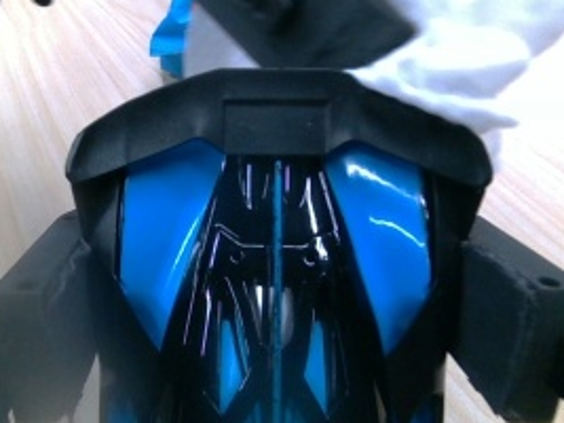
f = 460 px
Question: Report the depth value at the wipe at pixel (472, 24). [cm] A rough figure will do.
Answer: 8 cm

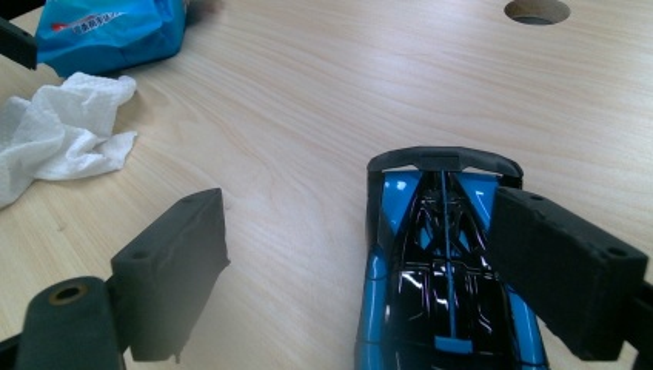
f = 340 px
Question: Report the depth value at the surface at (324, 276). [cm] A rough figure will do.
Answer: 16 cm

